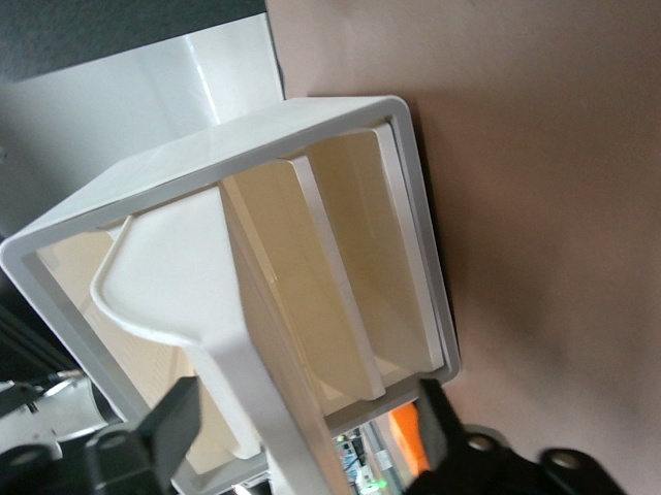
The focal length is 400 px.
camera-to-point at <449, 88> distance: 25 centimetres
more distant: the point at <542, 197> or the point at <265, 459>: the point at <265, 459>
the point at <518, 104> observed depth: 20 centimetres
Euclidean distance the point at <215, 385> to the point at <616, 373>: 20 centimetres
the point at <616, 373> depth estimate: 20 centimetres
